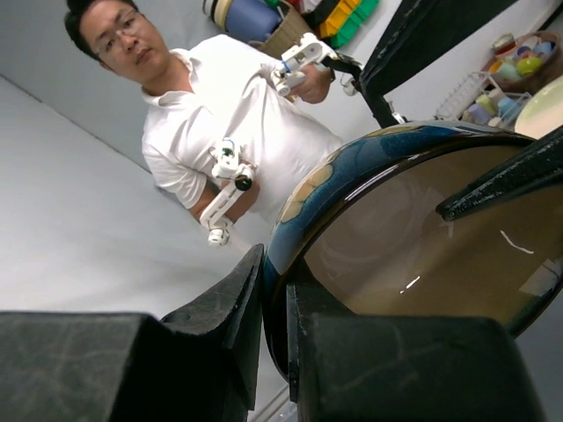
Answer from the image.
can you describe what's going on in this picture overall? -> a black gripper is up close against a shiny dish with a brownish inside and a blue patterned outer edge. behind it, a man with glasses holds white jointed devices in both hands, and there are baskets of colorful things in the background. the whole view is tilted.
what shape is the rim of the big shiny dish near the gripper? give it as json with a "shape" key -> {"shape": "rounded"}
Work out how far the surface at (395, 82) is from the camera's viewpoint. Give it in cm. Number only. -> 12.0
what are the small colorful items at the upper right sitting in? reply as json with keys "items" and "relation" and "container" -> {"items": "small colorful items", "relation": "in", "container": "baskets"}
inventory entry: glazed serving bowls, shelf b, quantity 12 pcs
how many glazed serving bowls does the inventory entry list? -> the entry lists 12 pcs of glazed serving bowls.
